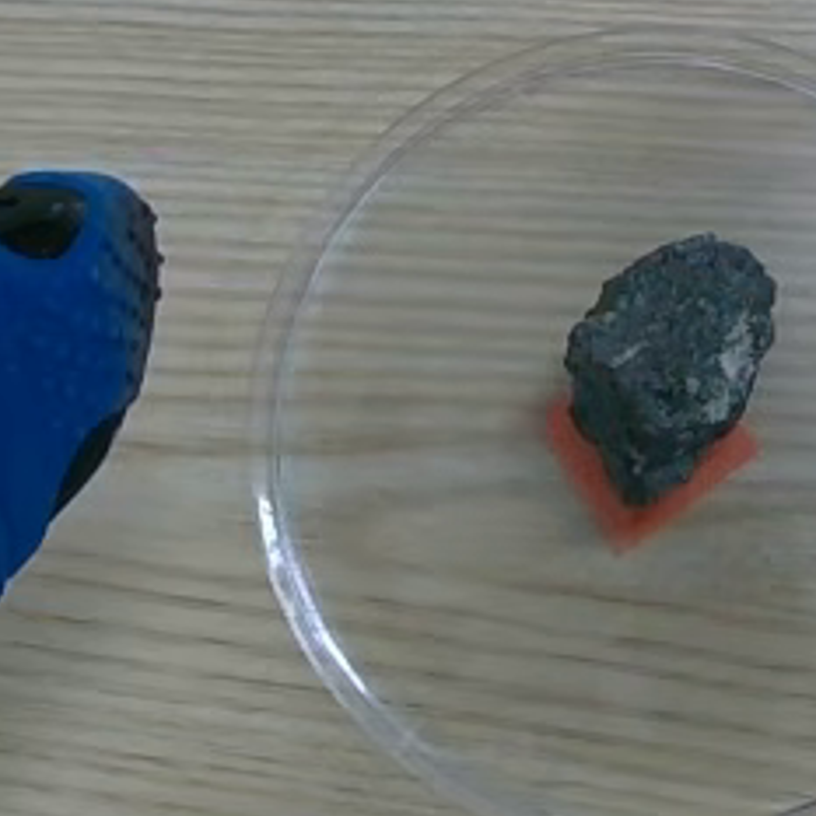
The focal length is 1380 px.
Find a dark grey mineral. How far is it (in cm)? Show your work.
Pixel: (670, 365)
Endpoints: (589, 441), (759, 255)
Apparent span = sqrt((759 - 589)^2 + (441 - 255)^2) = 252 px
Real span ≈ 2.8 cm
Distance = focal length * real span / apparent span = 1380 * 2.8 / 252 = 15.3 cm
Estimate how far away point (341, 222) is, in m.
0.176
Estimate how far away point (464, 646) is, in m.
0.162
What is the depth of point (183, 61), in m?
0.184
